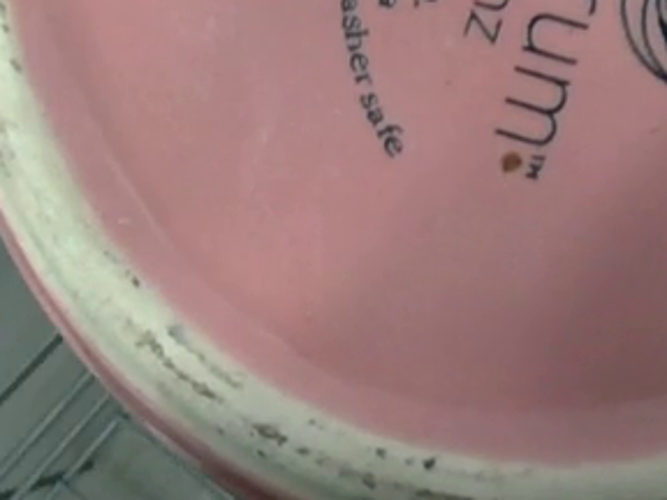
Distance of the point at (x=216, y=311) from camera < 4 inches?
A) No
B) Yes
B
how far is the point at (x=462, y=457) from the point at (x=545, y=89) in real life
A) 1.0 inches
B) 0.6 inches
A
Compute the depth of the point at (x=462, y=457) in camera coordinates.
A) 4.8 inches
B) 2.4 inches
B
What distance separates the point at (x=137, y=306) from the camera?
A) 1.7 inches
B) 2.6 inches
B
